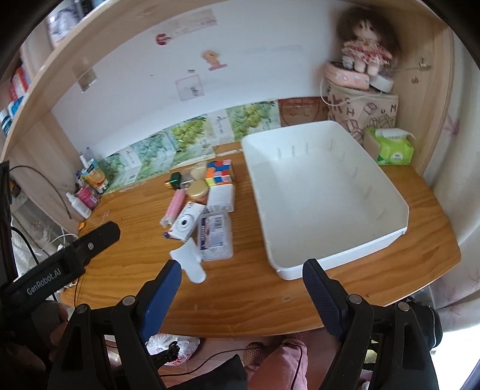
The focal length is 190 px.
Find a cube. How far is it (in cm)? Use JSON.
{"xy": [219, 174], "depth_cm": 39.6}
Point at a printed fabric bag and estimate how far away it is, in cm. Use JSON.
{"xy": [375, 109], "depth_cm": 33.9}
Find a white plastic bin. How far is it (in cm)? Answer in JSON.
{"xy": [327, 205], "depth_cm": 35.4}
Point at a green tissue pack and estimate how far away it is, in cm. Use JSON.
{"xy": [389, 146], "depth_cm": 33.3}
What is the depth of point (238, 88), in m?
0.448
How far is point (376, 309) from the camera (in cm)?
6.2
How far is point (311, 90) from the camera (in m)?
0.449
